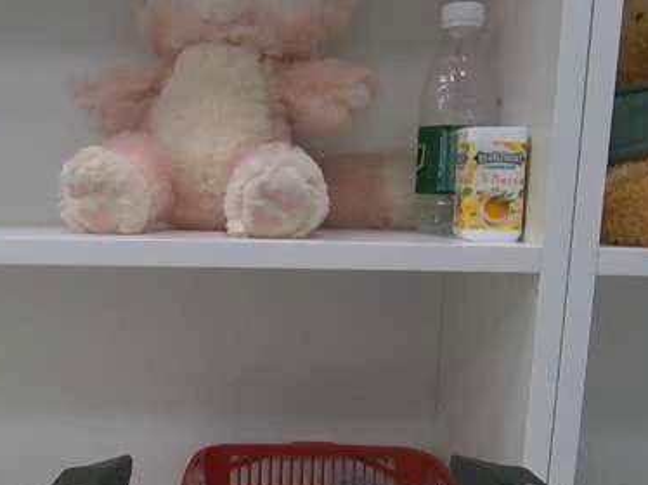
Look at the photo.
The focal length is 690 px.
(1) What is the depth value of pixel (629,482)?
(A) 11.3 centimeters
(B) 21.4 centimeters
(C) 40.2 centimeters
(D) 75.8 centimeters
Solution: D
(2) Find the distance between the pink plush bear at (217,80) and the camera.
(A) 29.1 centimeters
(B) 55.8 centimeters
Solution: B
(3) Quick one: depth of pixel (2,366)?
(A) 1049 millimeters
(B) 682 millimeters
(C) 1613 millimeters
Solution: B
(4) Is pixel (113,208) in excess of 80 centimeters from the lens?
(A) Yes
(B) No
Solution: B
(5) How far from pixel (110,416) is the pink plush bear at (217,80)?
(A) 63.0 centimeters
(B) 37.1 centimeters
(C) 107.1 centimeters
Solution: B
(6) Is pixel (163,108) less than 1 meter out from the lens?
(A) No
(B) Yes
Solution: B
